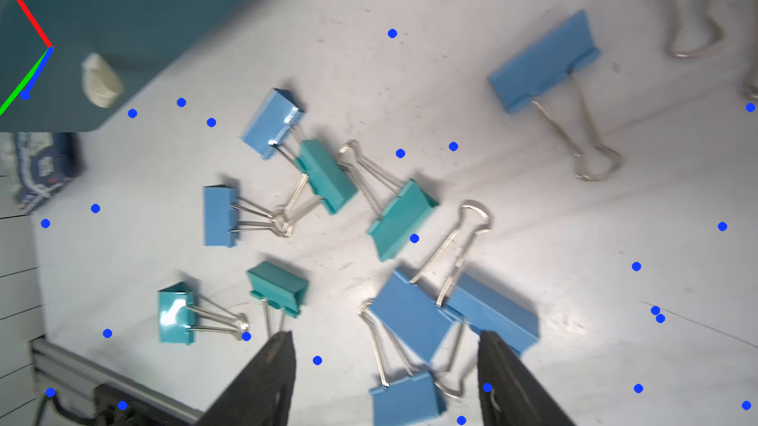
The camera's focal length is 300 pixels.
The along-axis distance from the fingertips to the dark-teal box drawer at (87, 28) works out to 9 cm.
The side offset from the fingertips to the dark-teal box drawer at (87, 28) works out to 14 cm left.
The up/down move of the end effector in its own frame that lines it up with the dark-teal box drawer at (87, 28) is 8 cm up.
